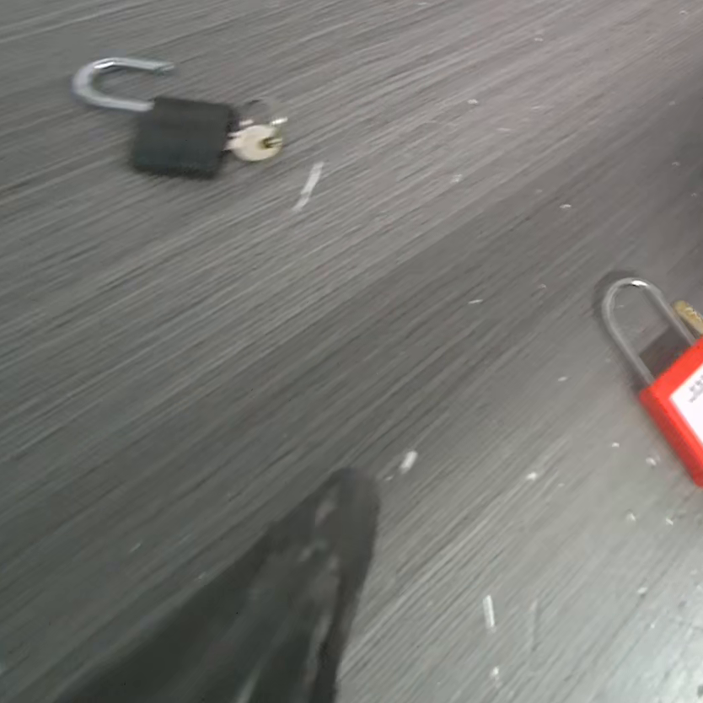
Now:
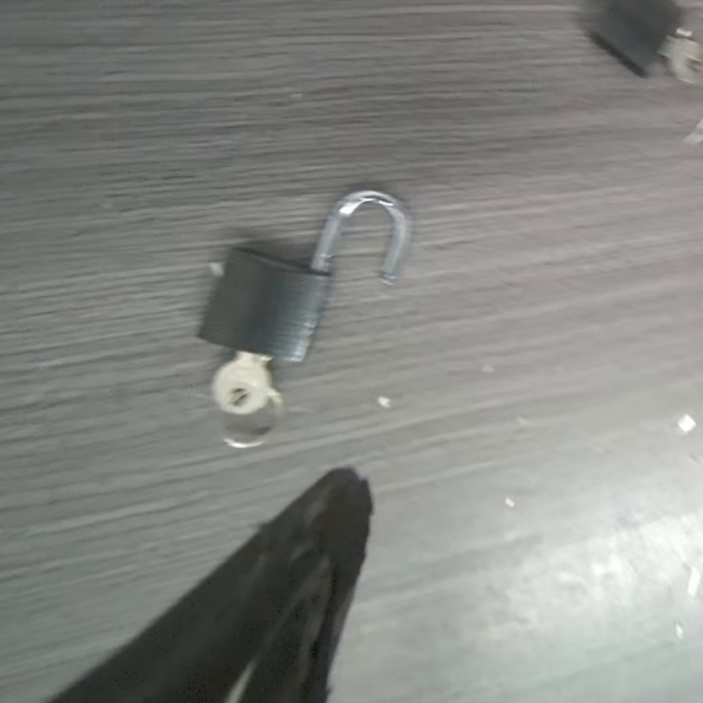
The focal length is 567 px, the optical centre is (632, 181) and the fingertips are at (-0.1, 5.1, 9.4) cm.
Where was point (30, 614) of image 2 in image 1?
out of view
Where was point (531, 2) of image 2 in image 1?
[58, 174]
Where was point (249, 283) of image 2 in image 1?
out of view
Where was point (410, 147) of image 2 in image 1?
out of view
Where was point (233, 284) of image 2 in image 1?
out of view
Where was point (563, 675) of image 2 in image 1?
out of view
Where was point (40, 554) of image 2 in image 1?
out of view
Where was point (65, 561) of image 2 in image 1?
out of view
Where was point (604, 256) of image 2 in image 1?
[241, 356]
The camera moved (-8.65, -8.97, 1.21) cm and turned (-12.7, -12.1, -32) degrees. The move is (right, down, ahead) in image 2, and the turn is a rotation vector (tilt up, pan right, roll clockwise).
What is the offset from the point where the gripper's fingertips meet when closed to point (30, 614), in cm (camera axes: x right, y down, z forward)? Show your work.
In image 1: out of view, so can't triangulate
Estimated depth: about 17.2 cm
Right of the camera: about -18.3 cm
Down from the camera: about 12.3 cm
From the fingertips = (right, down, depth) - fingertips = (-18.3, 12.3, 17.2) - (-0.1, 5.1, 9.4) = (-18.2, 7.2, 7.8) cm
Between the fingers? no
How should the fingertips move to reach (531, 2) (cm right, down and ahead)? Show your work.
In image 1: (58, 174)
Lens distortion: small
Without the rotation = (58, 174) rotated by (12.7, 12.1, 32) degrees = (333, -189)
Parallax in x = 333 - 531 = -198 px
Pixels from centre = 333 - 632 = -299 px
Depth = (focal length * move right - pixels from centre * move ahead) / parallax = (567 * (-8.65) - (-299) * 1.21) / (-198) = (-4904.55 - (-361.79)) / (-198) = -4542.76 / (-198) = 22.9 cm
Right of the camera: about -4.1 cm
Down from the camera: about -6.7 cm
From the fingertips = (right, down, depth) - fingertips = (-4.1, -6.7, 22.9) - (-0.1, 5.1, 9.4) = (-4.0, -11.8, 13.5) cm
Between the fingers? no
